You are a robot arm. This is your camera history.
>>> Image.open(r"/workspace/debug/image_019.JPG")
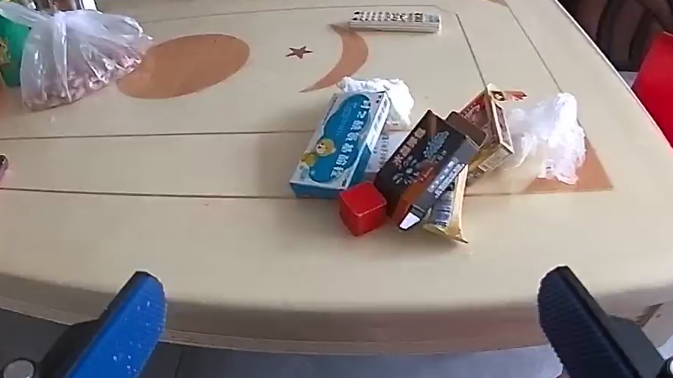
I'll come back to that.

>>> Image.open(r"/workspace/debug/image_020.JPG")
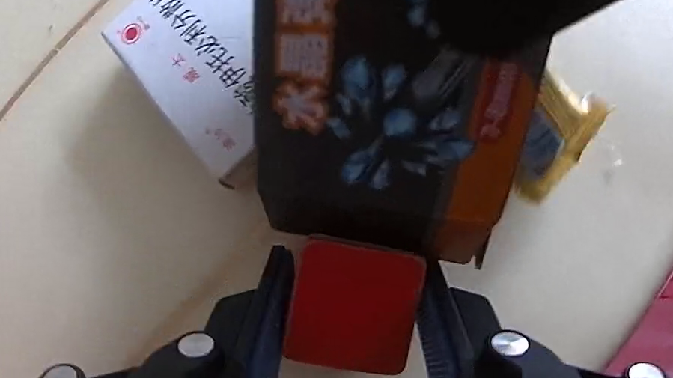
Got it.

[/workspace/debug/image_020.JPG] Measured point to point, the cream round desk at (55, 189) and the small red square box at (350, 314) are 4.2 inches apart.
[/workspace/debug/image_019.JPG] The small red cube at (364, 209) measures 1.6 inches across.
